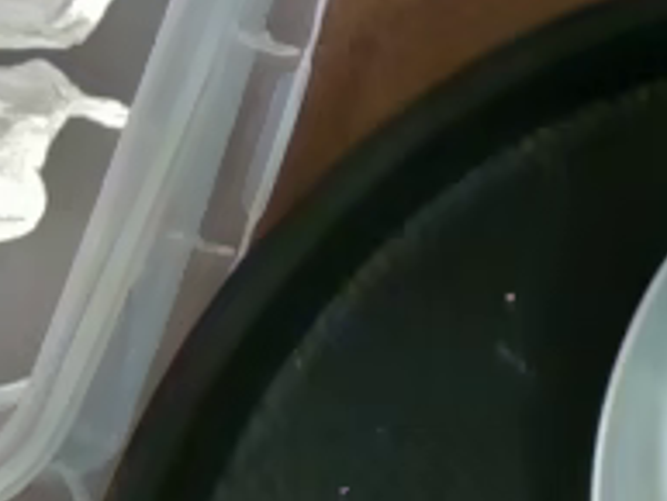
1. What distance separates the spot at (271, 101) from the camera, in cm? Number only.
25.3
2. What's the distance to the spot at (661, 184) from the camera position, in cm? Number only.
25.2
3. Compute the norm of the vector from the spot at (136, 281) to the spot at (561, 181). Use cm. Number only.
9.5
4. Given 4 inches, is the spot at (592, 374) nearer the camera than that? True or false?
false
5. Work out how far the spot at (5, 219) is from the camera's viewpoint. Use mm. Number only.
237
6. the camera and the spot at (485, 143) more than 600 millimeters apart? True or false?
false
